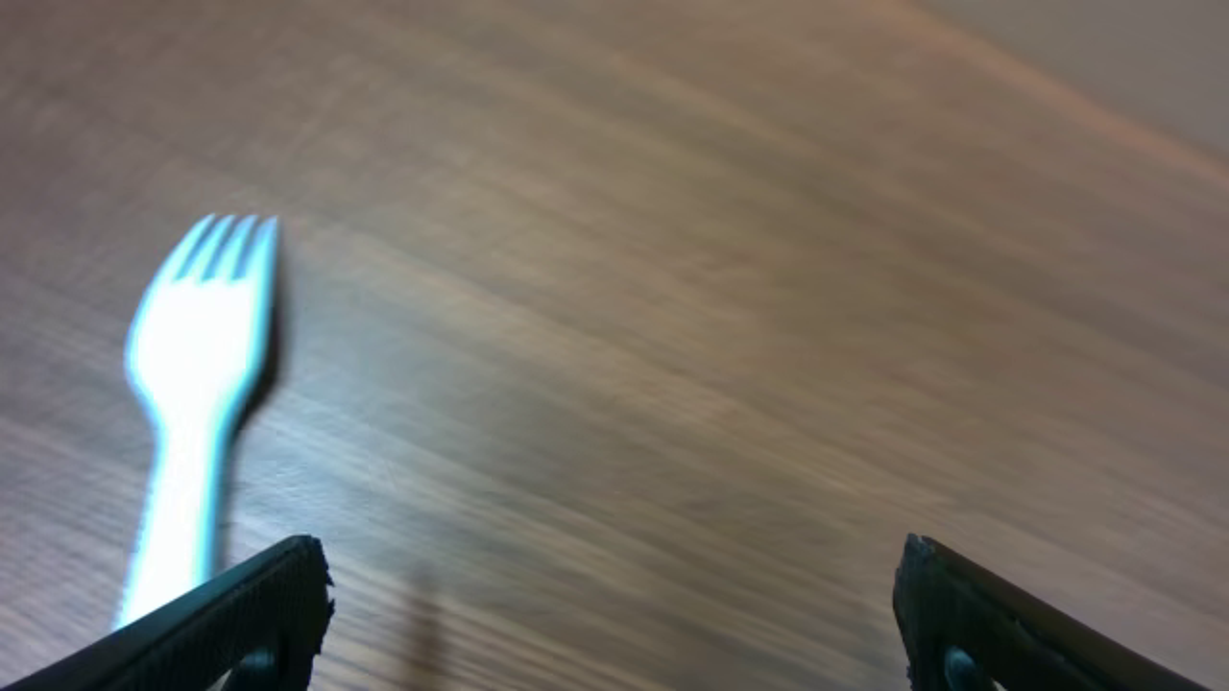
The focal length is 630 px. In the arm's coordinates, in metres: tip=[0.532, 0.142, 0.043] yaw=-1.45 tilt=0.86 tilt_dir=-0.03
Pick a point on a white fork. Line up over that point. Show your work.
White fork: pixel (198, 334)
Going straight down, the gripper lands at: (572, 580)
Error right in the image ≈ -0.089 m
Error up in the image ≈ 0.051 m
Image right, in the arm's axes = (cos(yaw), sin(yaw)) = (cos(-1.45), sin(-1.45)) = (0.121, -0.993)
Image up, in the arm's axes = (-sin(yaw), cos(yaw)) = (0.993, 0.121)
Move = error right * image right + error up * image up = -0.089 * (0.121, -0.993) + 0.051 * (0.993, 0.121) = (0.040, 0.095) m
Goal = tip + move = (0.532, 0.142) + (0.040, 0.095) = (0.572, 0.237) m
Distance to move = sqrt(0.040^2 + 0.095^2) = 0.103 m
Lined up to begin with (within 0.02 m)? 0.103 >= 0.02, so no
